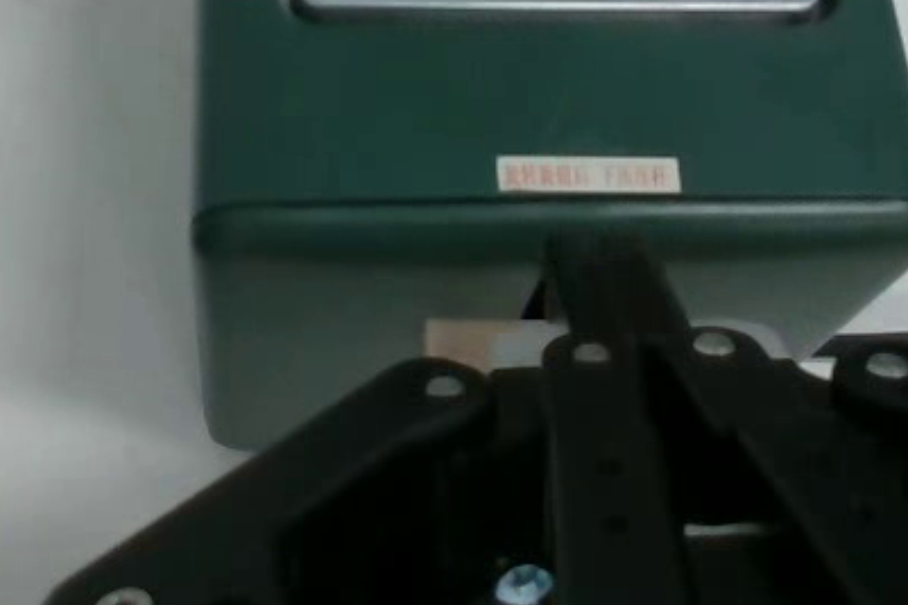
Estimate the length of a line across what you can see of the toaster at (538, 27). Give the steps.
Actual size ~ 12.2 cm
Endpoints: (200, 27), (895, 27)
Apparent size = 895 - 200 = 695 px
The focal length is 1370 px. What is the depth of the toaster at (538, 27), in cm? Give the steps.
Distance from the camera = focal length * actual size / apparent size = 1370 * 12.2 / 695 = 24.0 cm
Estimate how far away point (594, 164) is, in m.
0.224
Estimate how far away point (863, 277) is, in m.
0.240
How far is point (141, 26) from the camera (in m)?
0.413
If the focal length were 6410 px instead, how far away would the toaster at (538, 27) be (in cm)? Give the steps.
Distance from the camera = focal length * actual size / apparent size = 6410 * 12.2 / 695 = 112.5 cm
